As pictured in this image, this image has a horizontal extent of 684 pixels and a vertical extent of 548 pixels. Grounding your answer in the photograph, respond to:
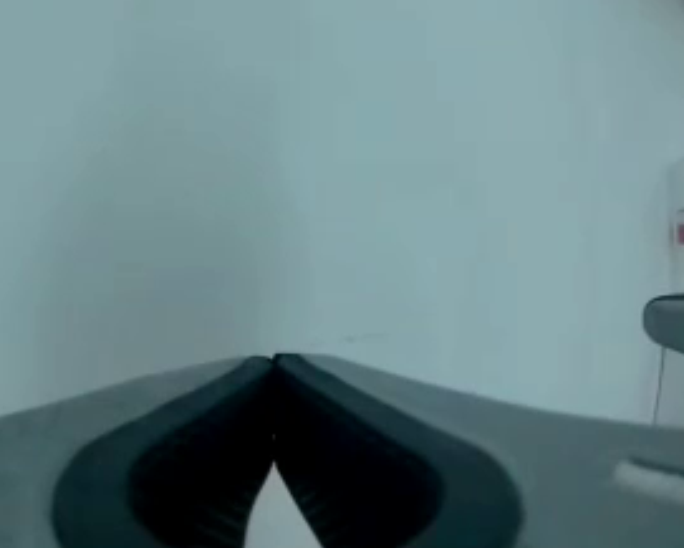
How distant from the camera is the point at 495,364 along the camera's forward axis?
1.796 feet

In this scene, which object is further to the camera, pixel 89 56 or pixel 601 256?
pixel 601 256

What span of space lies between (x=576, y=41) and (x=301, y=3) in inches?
25.63

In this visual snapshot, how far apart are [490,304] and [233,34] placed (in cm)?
46.5

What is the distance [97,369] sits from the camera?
10.83 inches

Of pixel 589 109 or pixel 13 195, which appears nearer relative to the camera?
pixel 13 195

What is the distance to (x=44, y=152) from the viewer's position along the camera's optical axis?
0.743 feet

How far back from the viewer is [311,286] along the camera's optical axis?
1.244 feet

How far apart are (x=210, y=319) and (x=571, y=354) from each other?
0.633m

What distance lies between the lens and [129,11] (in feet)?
0.799

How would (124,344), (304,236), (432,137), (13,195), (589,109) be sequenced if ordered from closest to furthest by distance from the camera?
(13,195) < (124,344) < (304,236) < (432,137) < (589,109)

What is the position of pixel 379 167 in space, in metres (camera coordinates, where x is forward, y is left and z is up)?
(0.408, -0.044, 0.114)

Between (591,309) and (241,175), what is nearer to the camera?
(241,175)

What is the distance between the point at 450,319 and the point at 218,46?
411 millimetres

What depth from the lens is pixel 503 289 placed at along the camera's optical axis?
541 mm

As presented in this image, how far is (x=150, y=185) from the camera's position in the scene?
0.281 m

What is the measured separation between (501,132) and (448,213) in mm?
168

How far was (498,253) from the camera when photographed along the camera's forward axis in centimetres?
52.8

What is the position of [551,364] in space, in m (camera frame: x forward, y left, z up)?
(0.631, -0.349, -0.161)

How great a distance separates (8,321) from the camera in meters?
0.229

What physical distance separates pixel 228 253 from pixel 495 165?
1.282 feet

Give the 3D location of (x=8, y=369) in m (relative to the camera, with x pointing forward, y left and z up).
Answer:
(0.233, 0.249, -0.090)

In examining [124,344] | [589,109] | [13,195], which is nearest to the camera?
[13,195]
